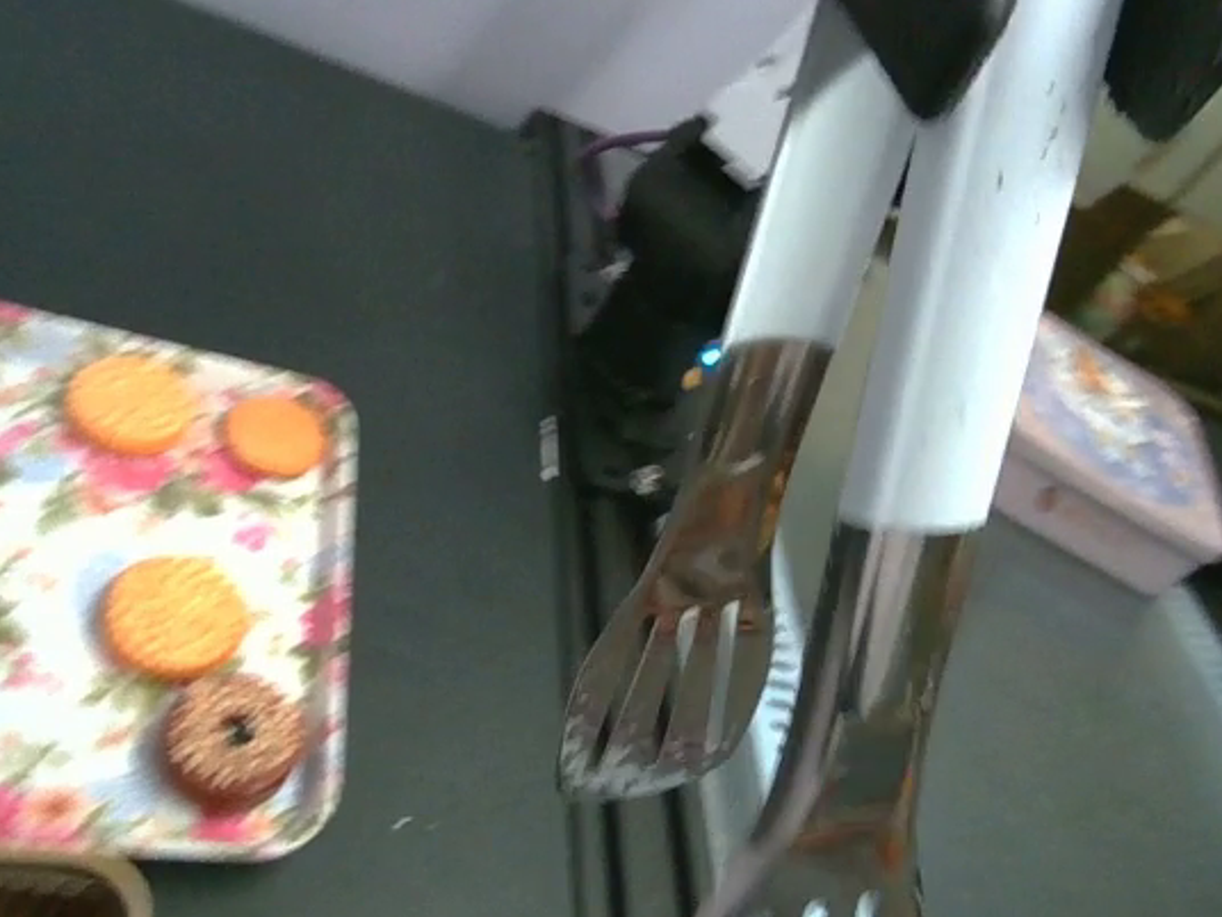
(1) Would the orange cookie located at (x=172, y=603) have to shift to the right or to the left to be centred horizontally in the shot?
Solution: Right.
(2) Is a finger opening of 30mm wide enough for the orange cookie? (yes/no)
Solution: No.
